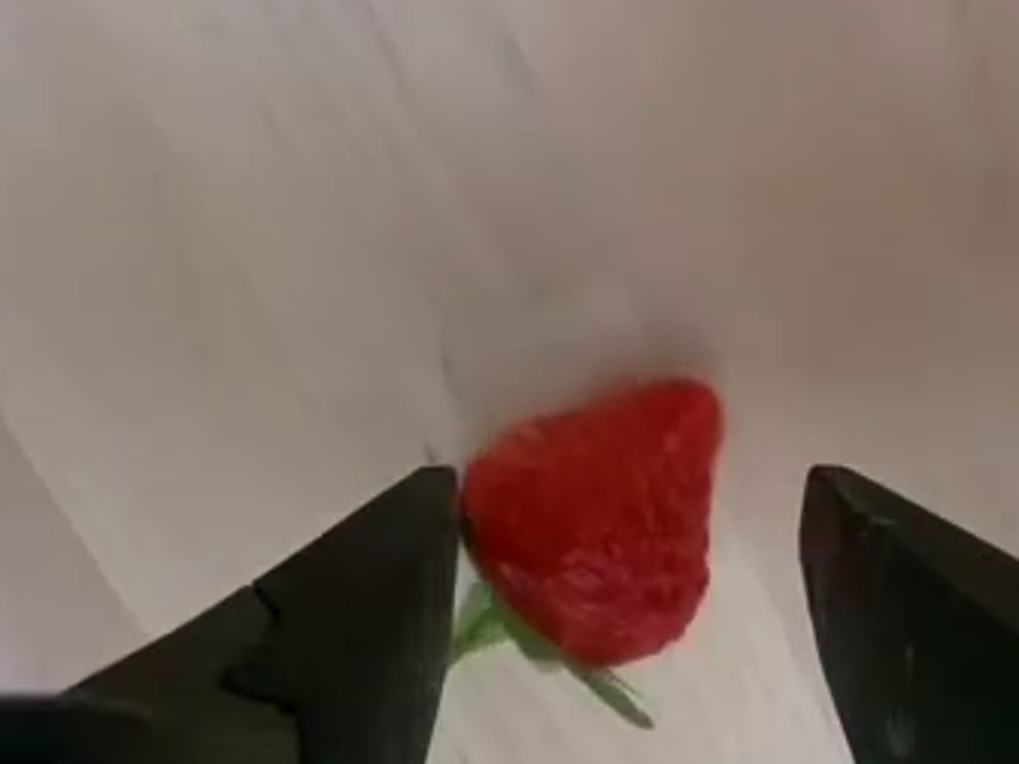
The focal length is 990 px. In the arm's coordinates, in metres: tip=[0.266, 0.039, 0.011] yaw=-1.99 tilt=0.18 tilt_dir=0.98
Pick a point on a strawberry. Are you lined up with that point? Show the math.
Strawberry: at (598, 522)
Spot straight below the gripper: (645, 481)
Error right in the image ≈ -0.006 m
Error up in the image ≈ -0.005 m
Image right, in the arm's axes = (cos(yaw), sin(yaw)) = (cos(-1.99), sin(-1.99)) = (-0.407, -0.913)
Image up, in the arm's axes = (-sin(yaw), cos(yaw)) = (0.913, -0.407)
Move = error right × image right + error up × image up = -0.006 × (-0.407, -0.913) + (-0.005) × (0.913, -0.407) = (-0.002, 0.008) m
New position = tip + move = (0.266, 0.039) + (-0.002, 0.008) = (0.264, 0.047) m
Distance to move = √((-0.002)² + 0.008²) = 0.008 m
Lined up (within 0.02 m)? 0.008 < 0.02, so yes
